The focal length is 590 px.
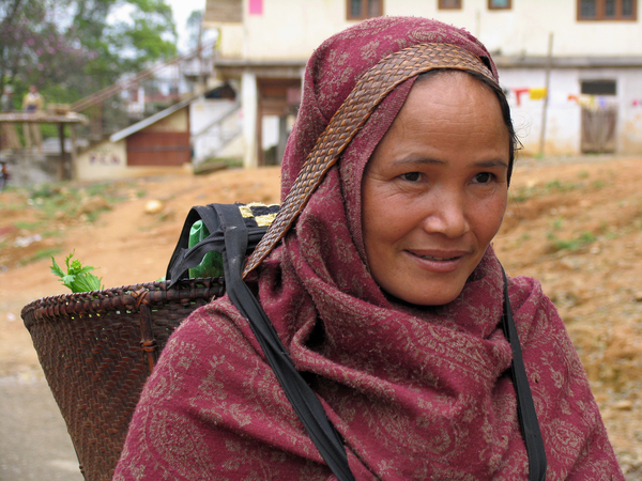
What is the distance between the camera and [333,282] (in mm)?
1268

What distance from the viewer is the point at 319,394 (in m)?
1.29

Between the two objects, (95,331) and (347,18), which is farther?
(347,18)

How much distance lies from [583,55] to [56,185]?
14.3m

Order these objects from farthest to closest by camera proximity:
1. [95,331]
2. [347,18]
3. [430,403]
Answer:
[347,18]
[95,331]
[430,403]

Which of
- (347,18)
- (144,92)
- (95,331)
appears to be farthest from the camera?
(144,92)

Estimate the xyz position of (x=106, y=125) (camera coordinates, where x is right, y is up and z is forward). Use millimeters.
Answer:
(-7388, 3961, 20188)

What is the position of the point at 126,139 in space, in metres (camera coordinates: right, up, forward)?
(-5.98, 3.12, 18.06)

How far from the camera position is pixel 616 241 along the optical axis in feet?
19.7

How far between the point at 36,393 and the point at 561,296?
14.3 feet

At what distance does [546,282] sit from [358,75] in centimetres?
469

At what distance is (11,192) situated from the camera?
14055 mm

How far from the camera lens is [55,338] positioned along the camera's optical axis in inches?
62.7

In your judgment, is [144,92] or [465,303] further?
[144,92]

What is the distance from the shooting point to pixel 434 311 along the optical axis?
1.37 meters

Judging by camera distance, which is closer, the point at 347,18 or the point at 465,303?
the point at 465,303

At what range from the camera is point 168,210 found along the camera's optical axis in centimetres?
1145

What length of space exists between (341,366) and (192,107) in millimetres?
18617

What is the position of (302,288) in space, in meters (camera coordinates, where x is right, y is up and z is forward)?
(-0.04, -0.11, 1.31)

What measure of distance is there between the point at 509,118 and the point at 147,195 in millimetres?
13061

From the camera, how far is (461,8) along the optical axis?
593 inches

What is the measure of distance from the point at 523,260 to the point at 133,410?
5506mm

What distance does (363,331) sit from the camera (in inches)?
48.4
